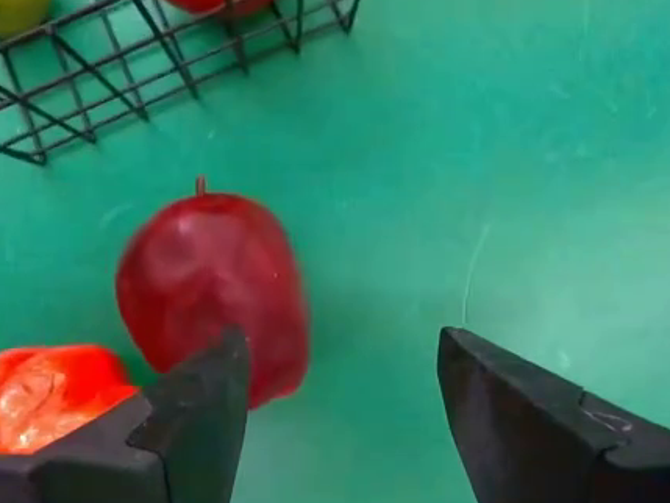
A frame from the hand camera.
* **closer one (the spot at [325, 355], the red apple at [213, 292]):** the red apple at [213, 292]
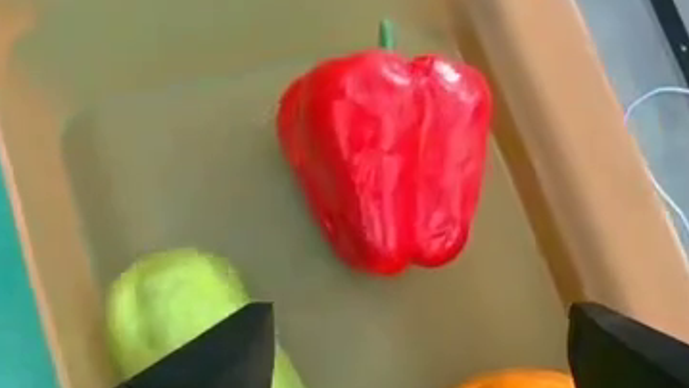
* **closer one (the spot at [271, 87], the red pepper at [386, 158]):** the red pepper at [386, 158]
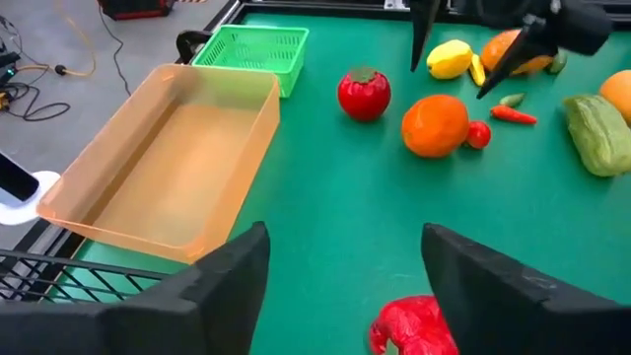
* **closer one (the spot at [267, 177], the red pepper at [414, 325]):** the red pepper at [414, 325]
